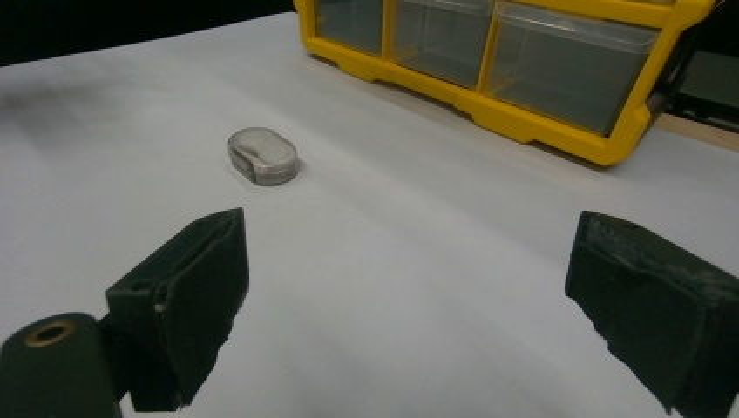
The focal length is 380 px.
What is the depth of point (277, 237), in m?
0.24
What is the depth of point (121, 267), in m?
0.22
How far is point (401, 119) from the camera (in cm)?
37.2
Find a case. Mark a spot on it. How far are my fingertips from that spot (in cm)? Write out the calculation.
Where the fingertips would meet: pixel (398, 230), depth: about 11.2 cm
Case: pixel (264, 155), depth: about 28.4 cm
Forward = object depth - fingertip depth = 28.4 - 11.2 = 17.2 cm
Right of the fingertips: about -8.7 cm
Down from the fingertips: about -4.6 cm
Straight-line distance = sqrt(forward^2 + right^2 + down^2) = sqrt(17.2^2 + (-8.7)^2 + (-4.6)^2) = 19.8 cm
